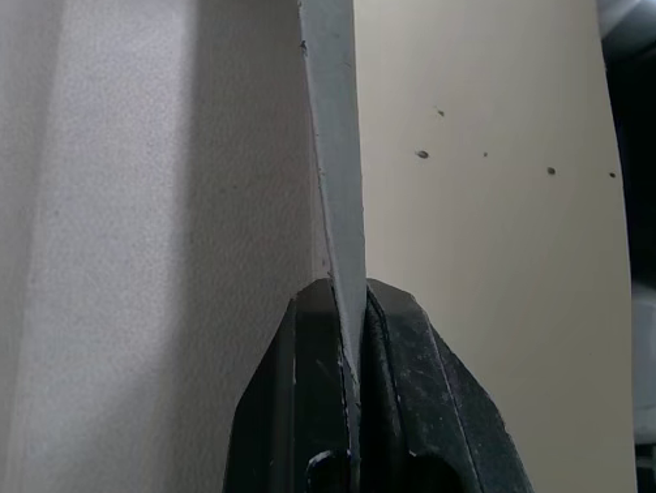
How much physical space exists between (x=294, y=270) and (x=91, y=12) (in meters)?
0.08

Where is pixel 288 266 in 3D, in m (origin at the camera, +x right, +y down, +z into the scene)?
(-0.009, 0.004, 0.112)

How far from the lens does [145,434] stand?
0.302 feet

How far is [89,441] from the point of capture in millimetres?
90

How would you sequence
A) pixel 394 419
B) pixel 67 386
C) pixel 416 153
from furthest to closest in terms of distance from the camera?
pixel 416 153, pixel 67 386, pixel 394 419

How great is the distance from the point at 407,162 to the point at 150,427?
91 mm

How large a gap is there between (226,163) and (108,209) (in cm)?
2.8

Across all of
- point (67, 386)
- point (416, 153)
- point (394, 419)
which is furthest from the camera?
point (416, 153)

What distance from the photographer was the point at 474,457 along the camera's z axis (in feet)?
0.20

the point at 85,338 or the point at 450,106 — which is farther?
the point at 450,106

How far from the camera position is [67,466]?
0.09 metres

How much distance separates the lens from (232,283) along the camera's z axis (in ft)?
0.35

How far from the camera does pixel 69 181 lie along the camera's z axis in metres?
0.11

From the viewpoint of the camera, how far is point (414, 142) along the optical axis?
14.3 cm

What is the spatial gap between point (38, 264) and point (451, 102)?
0.12 metres

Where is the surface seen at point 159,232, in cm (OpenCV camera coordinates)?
(-3.6, -0.3, 10.9)

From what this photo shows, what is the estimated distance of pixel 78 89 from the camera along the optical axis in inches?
4.68

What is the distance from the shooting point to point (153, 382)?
0.10 metres

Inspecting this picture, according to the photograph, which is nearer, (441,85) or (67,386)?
(67,386)

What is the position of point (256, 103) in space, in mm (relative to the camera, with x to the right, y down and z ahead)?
(-18, -35, 127)

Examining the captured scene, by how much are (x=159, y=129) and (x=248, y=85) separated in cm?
2.5

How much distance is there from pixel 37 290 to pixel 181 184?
0.04 m
